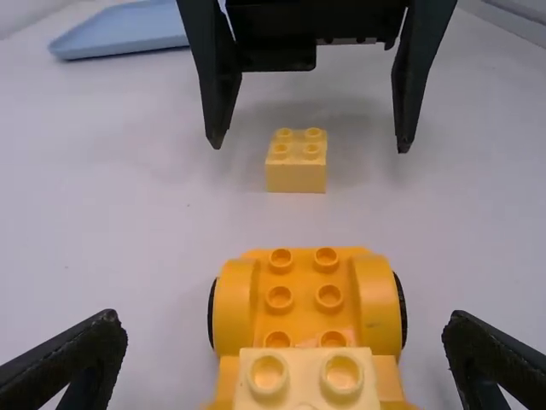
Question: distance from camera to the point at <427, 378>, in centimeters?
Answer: 11.0cm

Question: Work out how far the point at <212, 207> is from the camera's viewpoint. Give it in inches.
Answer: 7.1in

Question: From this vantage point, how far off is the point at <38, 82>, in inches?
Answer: 13.9in

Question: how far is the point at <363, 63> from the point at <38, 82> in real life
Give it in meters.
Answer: 0.340m

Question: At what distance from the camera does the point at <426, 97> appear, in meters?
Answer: 0.259m

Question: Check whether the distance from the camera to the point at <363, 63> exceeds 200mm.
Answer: yes

